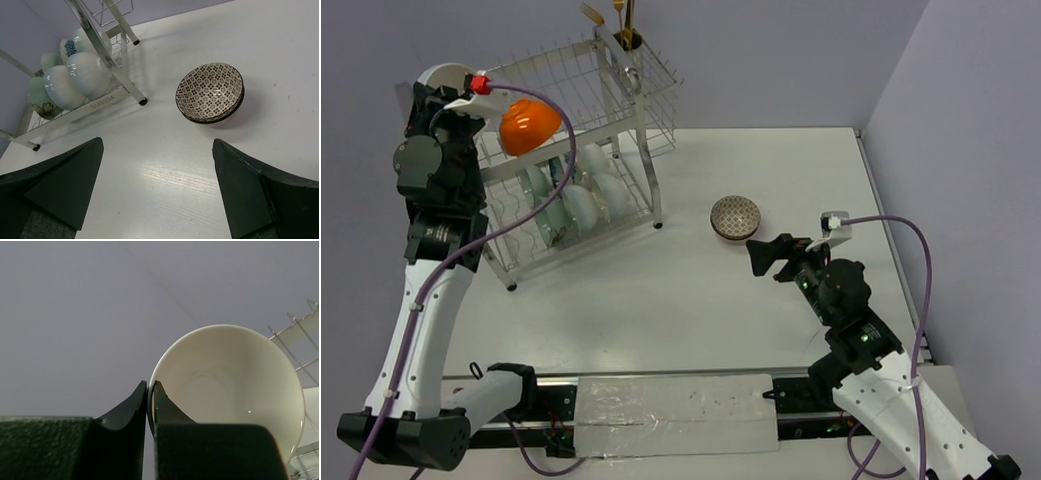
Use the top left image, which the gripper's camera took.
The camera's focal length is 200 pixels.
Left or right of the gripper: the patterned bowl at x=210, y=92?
My answer: right.

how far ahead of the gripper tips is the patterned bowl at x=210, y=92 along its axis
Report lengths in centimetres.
The patterned bowl at x=210, y=92: 20.6 cm.

